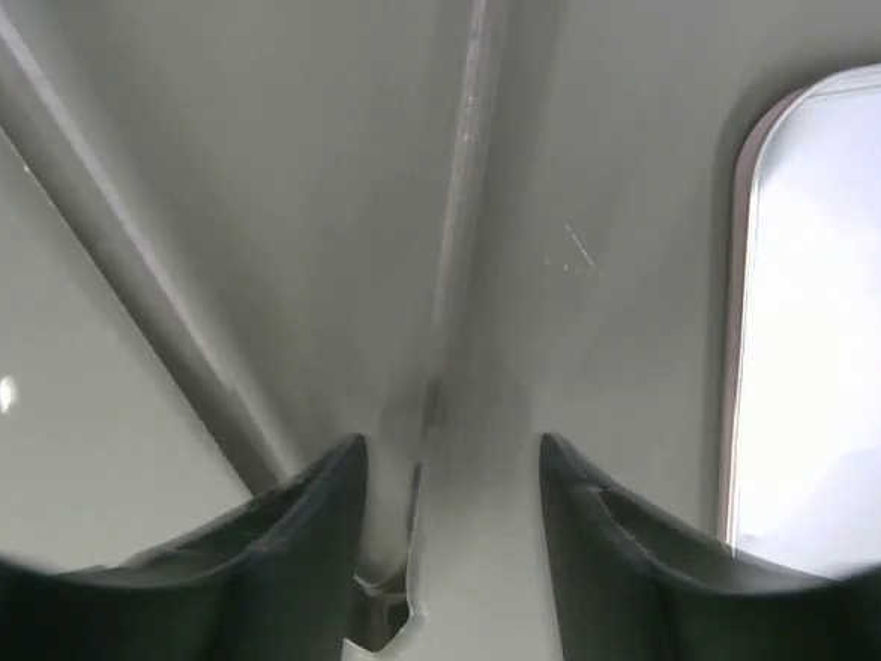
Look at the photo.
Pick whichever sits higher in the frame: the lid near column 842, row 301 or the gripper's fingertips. the lid near column 842, row 301
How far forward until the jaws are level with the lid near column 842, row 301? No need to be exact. 3 centimetres
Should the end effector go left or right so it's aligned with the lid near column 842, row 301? right
